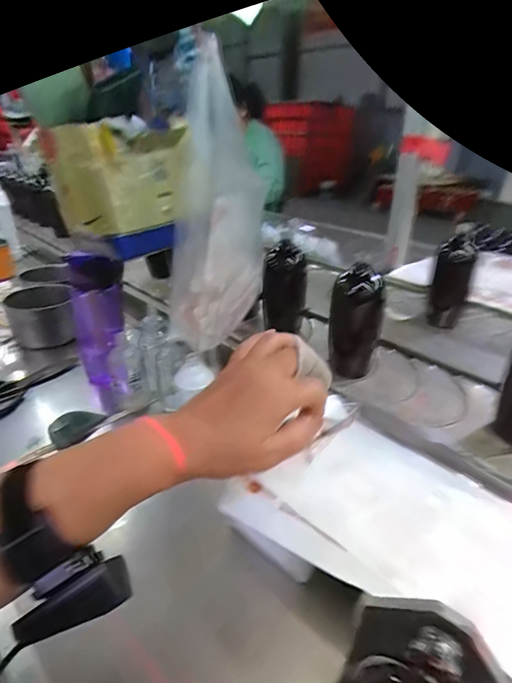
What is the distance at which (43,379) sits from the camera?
65.0cm

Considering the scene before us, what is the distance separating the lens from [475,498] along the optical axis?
0.41 m

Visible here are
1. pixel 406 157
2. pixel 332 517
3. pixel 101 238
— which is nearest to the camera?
pixel 332 517

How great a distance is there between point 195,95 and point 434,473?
19.32 inches

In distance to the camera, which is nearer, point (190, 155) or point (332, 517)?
point (332, 517)

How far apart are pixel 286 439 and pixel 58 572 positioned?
17.3 centimetres

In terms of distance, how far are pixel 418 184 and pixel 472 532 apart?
2.749 feet

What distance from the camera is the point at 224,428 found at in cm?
26.2

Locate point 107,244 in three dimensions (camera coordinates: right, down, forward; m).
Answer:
(-0.167, -0.109, 0.437)

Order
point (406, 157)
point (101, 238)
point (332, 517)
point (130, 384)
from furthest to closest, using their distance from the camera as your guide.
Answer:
point (406, 157)
point (130, 384)
point (101, 238)
point (332, 517)

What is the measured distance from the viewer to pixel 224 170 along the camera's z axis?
0.46 meters

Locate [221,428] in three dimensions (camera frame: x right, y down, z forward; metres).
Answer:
(-0.023, 0.058, 0.262)

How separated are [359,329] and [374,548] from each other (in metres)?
0.34

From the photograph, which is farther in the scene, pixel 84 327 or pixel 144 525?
pixel 84 327

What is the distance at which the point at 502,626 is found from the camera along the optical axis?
0.991 ft

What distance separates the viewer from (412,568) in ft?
1.12

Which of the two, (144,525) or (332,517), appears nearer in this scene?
(332,517)

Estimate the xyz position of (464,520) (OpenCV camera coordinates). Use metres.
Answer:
(0.205, 0.176, 0.383)

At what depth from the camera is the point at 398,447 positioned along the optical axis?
461mm

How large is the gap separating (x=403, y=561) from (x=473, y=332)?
0.59 metres

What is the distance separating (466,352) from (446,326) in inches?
3.11

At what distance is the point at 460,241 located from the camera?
754 mm

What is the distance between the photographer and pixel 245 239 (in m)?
0.53
